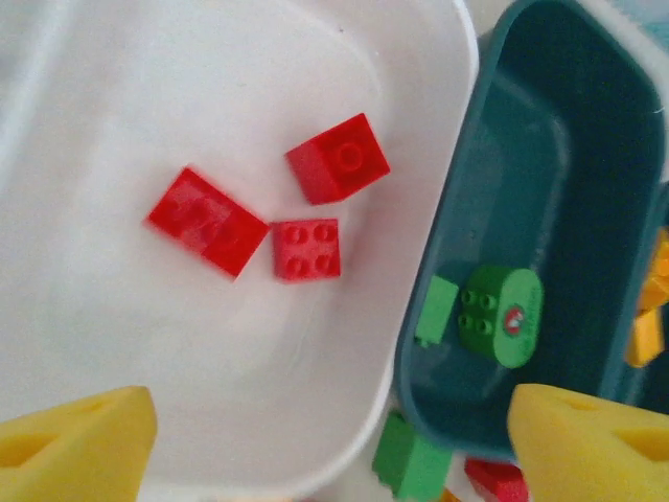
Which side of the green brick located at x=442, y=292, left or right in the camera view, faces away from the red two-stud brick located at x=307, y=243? right
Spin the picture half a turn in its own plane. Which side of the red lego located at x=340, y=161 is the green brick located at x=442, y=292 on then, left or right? left
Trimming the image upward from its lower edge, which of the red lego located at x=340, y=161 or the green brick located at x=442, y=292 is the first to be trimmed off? the green brick
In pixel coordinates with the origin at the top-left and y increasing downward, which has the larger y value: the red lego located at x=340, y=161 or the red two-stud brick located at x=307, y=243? the red two-stud brick
